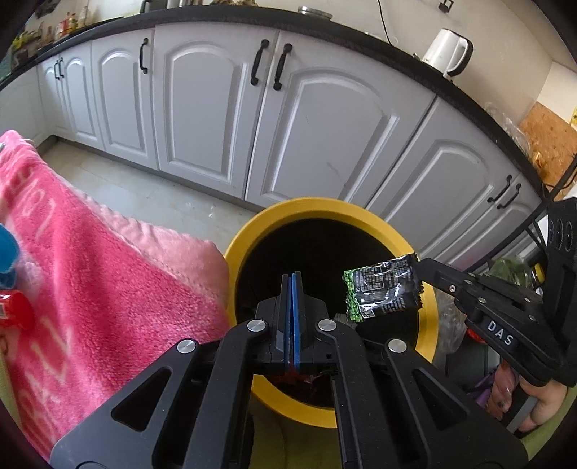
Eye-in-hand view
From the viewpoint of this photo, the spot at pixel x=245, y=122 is 22.4 inches away.
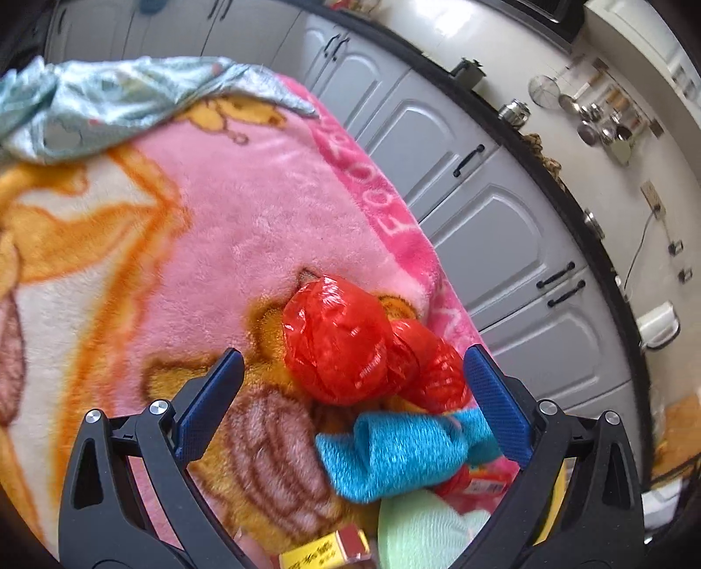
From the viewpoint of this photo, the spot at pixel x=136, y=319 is 4.5 inches away.
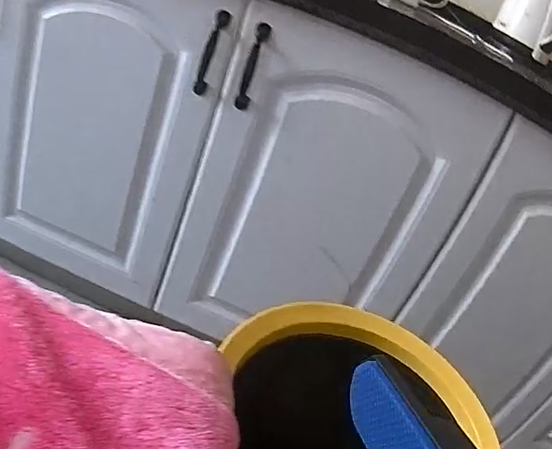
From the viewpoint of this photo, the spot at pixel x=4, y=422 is 7.8 inches away.
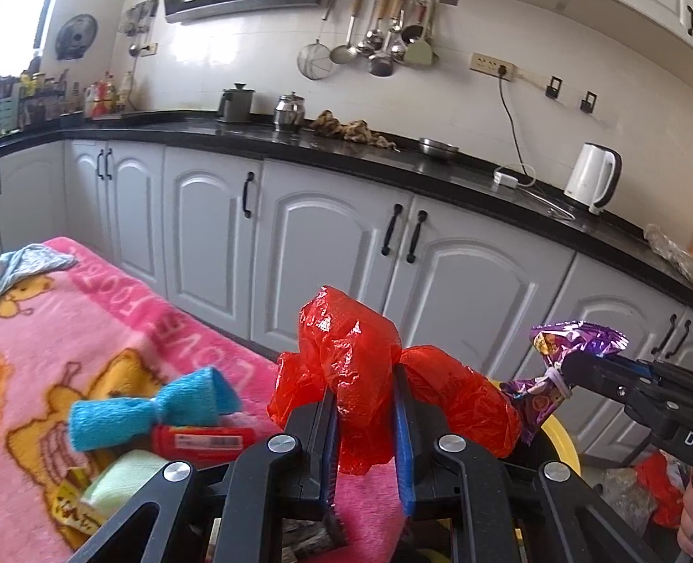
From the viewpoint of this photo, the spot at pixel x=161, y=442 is 9.0 inches away.
